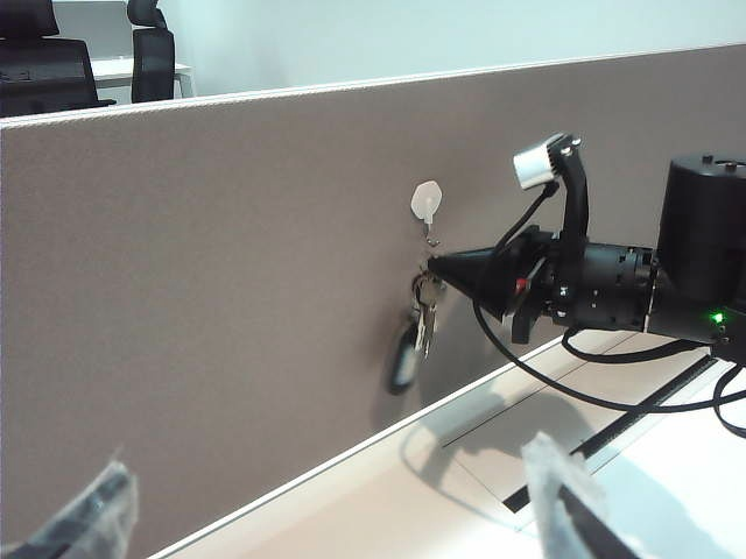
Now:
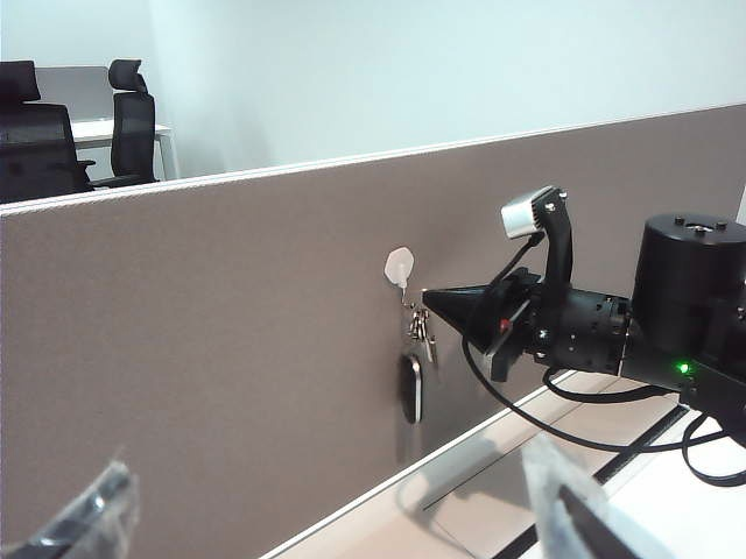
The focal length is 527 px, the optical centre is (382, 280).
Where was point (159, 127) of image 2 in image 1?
[179, 66]
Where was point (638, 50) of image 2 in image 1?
out of view
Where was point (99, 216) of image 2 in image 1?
[116, 131]
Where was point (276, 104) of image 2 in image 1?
[298, 42]
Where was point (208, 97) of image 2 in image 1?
[228, 34]
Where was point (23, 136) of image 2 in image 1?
[43, 72]
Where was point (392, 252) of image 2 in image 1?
[419, 185]
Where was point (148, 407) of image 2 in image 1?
[169, 334]
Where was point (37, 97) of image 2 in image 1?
[56, 32]
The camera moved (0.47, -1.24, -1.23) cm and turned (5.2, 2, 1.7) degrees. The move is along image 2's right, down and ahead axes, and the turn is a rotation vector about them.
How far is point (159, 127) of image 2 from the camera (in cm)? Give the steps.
In image 1: (179, 66)
Lens distortion: small
Corrected for the turn = (179, 66) rotated by (-5.2, -2, -1.7) degrees = (159, 123)
Parallax in y = 123 − 127 = -4 px, too small to triangulate
Depth ≈ 327.3 cm
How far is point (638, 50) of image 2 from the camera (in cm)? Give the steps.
In image 1: out of view, so can't triangulate
Depth ≈ 114.9 cm
